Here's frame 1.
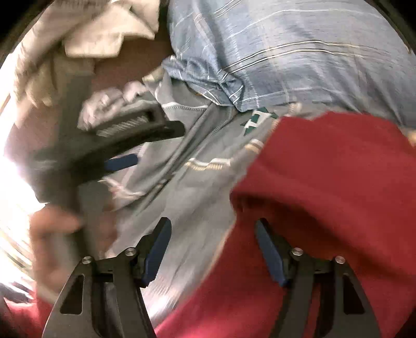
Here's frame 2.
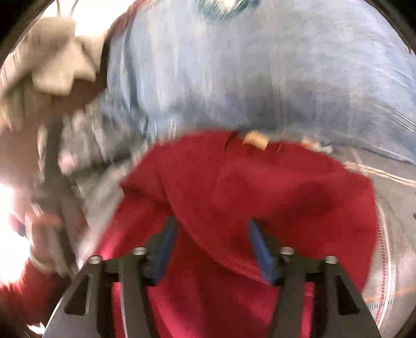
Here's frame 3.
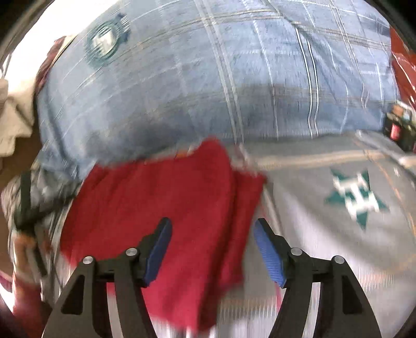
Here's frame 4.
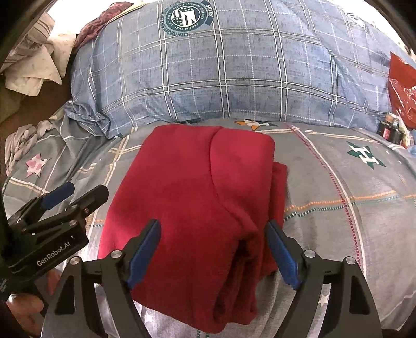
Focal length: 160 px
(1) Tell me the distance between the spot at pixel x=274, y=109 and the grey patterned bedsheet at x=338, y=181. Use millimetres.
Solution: 250 mm
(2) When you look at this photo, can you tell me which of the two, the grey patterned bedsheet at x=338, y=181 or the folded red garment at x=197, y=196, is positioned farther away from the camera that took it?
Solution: the grey patterned bedsheet
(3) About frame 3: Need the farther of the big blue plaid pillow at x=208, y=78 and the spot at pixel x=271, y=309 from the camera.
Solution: the big blue plaid pillow at x=208, y=78
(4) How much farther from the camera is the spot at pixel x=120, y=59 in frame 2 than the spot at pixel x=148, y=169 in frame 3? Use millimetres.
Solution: 71 mm
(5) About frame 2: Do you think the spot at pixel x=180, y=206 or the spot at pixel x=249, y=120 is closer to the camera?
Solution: the spot at pixel x=180, y=206
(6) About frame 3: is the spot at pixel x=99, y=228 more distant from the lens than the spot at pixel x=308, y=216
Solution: yes
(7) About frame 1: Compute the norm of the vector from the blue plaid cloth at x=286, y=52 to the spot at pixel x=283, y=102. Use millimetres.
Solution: 102 mm
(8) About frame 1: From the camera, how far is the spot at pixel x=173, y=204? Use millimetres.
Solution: 218 mm
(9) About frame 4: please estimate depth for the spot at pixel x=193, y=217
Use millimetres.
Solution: 134 mm
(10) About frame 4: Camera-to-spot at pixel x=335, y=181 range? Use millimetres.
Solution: 190 mm
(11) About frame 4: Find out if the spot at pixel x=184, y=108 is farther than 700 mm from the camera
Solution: no
